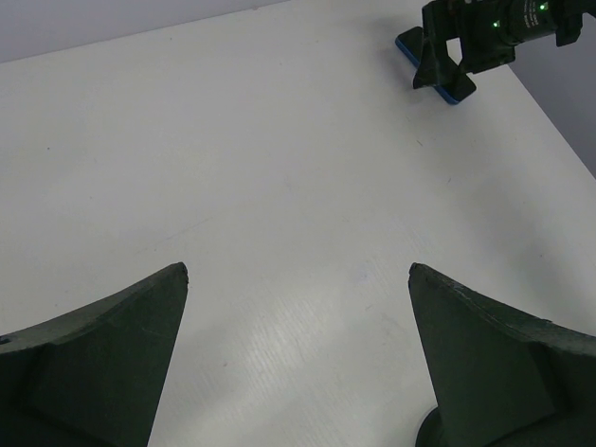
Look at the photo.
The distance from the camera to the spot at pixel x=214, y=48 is 49 cm.
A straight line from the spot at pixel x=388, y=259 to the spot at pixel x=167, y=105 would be 32 cm long.
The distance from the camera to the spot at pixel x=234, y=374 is 36 cm.
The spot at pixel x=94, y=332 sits 8 cm from the camera.
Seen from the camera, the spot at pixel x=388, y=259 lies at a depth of 46 cm.
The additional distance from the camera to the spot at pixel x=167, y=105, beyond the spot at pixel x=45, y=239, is 9 cm.
